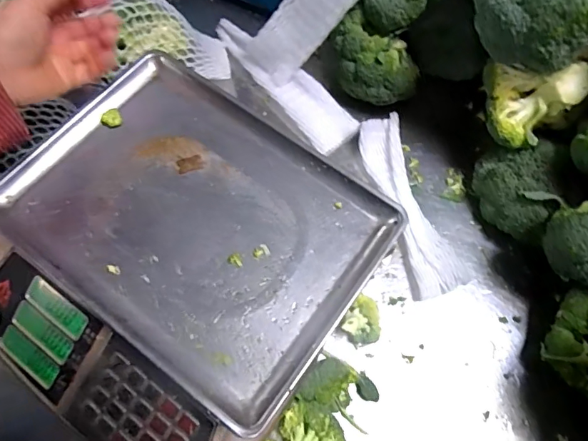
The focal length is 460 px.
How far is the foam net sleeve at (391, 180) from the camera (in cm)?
56.5
